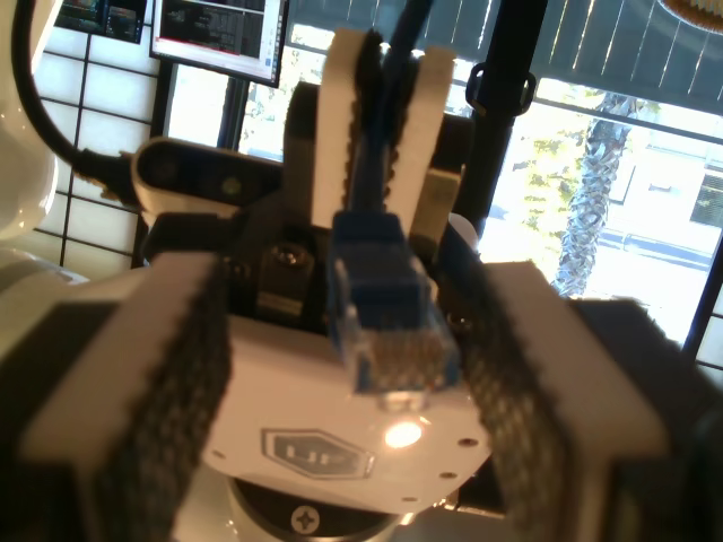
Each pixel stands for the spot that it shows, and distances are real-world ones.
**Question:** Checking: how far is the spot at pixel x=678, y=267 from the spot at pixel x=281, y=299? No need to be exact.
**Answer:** My estimate is 3215 mm.

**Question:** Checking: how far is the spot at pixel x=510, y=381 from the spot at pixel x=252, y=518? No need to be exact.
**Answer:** My estimate is 188 mm.

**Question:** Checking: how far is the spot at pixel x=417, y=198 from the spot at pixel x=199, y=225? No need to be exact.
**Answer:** My estimate is 72 mm.

